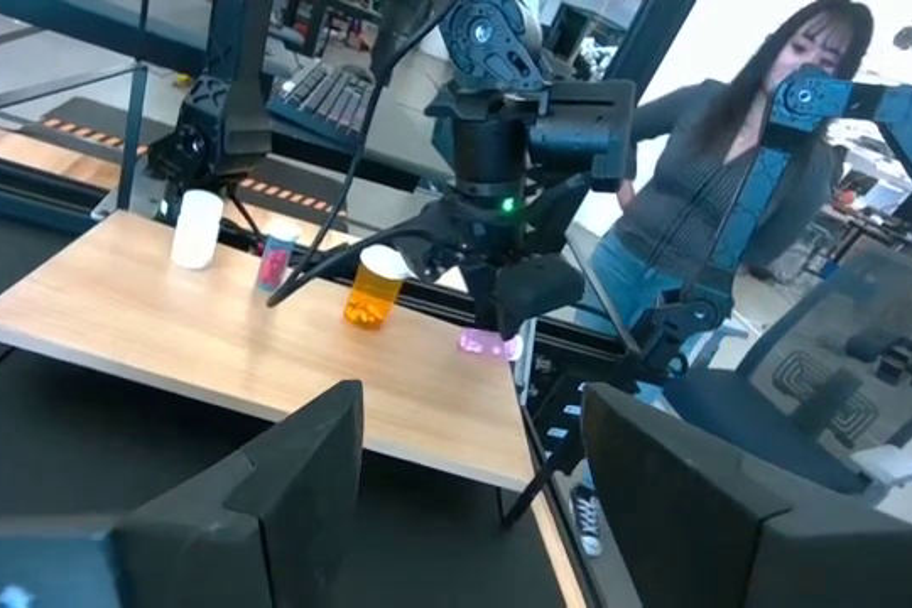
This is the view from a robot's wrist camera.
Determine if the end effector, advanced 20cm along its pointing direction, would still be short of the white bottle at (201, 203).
yes
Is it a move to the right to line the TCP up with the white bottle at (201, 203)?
no
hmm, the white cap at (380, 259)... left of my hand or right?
left
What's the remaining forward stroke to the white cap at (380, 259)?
roughly 37.3cm
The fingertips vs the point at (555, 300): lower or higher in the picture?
lower
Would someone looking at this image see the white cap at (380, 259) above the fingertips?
yes
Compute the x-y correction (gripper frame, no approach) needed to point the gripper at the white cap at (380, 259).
left 5.1cm; down 6.8cm
